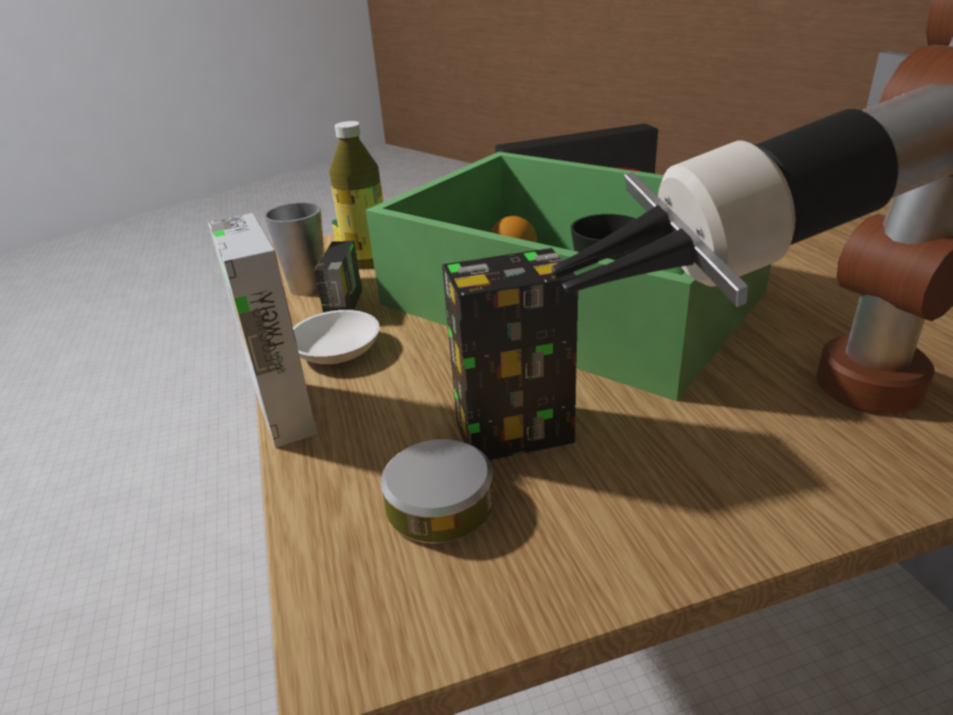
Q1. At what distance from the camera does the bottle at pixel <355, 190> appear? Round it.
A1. 86 cm.

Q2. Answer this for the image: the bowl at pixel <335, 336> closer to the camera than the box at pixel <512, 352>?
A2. No.

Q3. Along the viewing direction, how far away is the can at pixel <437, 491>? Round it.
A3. 49 cm.

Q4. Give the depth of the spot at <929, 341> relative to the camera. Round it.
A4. 69 cm.

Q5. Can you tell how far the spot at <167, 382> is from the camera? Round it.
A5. 216 cm.

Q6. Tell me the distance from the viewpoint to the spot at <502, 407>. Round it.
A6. 55 cm.

